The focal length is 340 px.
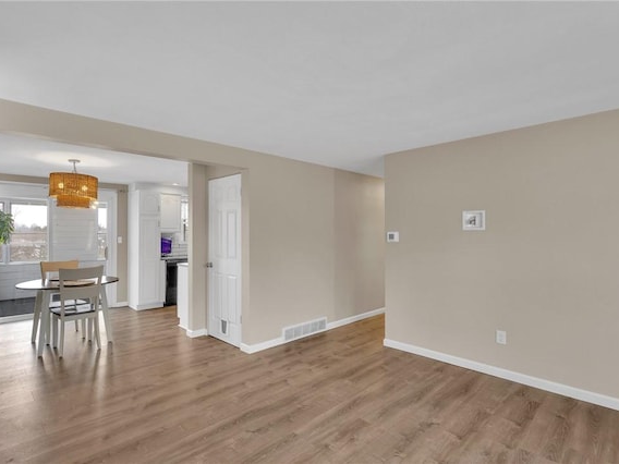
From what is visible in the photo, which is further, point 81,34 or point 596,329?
point 596,329

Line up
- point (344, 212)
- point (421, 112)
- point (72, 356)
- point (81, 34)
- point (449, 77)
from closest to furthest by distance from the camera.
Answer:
1. point (81, 34)
2. point (449, 77)
3. point (421, 112)
4. point (72, 356)
5. point (344, 212)

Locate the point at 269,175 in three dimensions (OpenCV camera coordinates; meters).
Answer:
(-0.47, -0.67, 4.07)

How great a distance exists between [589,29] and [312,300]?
146 inches

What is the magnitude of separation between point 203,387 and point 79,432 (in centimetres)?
95

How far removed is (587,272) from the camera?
2806mm

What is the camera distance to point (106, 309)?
425 cm

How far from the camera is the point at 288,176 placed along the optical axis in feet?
14.0

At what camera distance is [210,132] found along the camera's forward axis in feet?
10.4

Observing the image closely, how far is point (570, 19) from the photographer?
154cm

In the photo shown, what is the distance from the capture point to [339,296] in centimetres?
497

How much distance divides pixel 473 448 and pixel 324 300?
2712mm

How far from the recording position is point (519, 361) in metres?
3.15

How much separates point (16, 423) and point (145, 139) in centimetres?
233

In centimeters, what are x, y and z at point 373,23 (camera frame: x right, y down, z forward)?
(28, -93, 154)

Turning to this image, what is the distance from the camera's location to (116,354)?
3.81m

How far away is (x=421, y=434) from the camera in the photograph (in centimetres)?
236

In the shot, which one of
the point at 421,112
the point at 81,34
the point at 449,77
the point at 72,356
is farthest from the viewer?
the point at 72,356

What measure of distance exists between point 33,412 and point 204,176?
2.98m

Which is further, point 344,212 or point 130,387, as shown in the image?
point 344,212

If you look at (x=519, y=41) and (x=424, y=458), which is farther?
(x=424, y=458)

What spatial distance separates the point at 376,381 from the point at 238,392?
1.24 m

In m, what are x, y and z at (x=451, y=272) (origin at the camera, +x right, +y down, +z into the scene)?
(1.47, 0.42, 3.59)
